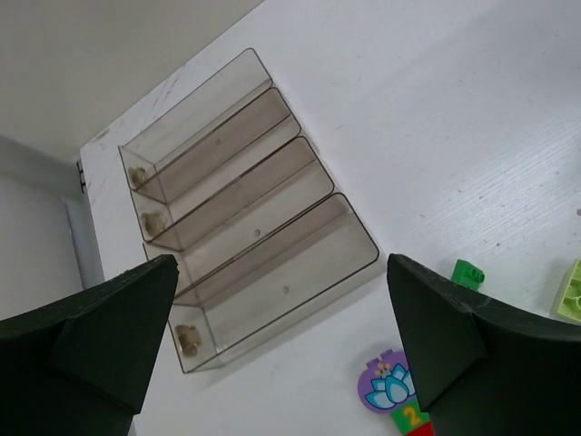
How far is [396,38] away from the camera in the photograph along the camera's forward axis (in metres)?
0.429

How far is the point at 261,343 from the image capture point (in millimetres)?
390

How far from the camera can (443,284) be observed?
10.4 cm

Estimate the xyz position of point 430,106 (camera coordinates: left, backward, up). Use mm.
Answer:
(-151, -388, 128)

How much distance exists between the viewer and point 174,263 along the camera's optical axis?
5.97 inches

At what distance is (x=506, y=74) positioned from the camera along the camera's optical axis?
1.197 feet

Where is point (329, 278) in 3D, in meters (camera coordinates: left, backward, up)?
(-0.039, -0.380, -0.059)

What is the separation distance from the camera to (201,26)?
53.6 centimetres

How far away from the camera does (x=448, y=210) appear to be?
1.153 ft

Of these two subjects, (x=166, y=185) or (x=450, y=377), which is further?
(x=166, y=185)

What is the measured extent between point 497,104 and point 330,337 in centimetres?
29.3

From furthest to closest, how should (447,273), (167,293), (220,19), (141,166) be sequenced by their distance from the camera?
1. (220,19)
2. (141,166)
3. (447,273)
4. (167,293)

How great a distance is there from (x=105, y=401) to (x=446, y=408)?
92 millimetres

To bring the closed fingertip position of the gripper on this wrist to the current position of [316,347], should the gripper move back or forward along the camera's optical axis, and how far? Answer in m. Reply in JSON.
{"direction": "forward", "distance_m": 0.217}

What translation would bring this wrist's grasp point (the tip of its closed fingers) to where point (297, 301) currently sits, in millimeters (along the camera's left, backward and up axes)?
(-11, -238, -69)

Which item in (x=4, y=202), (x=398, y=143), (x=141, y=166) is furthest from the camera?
(x=4, y=202)

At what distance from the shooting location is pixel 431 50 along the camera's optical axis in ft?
1.331

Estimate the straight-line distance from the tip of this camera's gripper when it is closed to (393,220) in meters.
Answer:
0.248

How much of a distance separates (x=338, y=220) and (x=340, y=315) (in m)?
0.103

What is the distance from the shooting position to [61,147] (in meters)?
0.612

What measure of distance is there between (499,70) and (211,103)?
0.360 meters

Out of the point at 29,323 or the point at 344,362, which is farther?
the point at 344,362

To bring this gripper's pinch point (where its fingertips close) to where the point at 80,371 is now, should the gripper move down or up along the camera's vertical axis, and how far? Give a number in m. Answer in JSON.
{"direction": "down", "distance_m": 0.020}

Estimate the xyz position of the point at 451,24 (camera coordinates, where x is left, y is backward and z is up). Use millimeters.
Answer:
(-183, -405, 229)

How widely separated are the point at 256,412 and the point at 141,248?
10.76 inches

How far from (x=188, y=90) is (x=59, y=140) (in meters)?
0.248

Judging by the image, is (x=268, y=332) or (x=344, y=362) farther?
(x=268, y=332)
